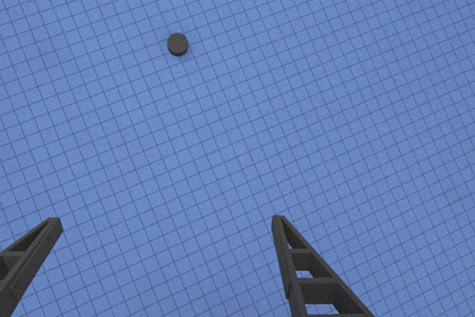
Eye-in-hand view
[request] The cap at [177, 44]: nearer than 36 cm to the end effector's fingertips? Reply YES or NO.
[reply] YES
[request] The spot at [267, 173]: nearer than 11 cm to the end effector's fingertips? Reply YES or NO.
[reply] NO
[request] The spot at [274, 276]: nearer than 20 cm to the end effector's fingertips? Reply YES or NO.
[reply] NO
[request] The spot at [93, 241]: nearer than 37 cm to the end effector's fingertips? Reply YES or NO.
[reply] YES
